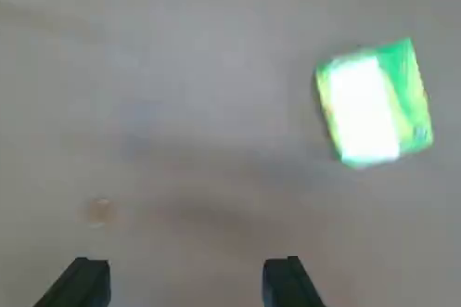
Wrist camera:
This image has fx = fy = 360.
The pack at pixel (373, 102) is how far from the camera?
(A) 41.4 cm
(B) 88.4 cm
A
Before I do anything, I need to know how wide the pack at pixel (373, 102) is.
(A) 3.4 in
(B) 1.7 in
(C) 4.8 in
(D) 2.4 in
C
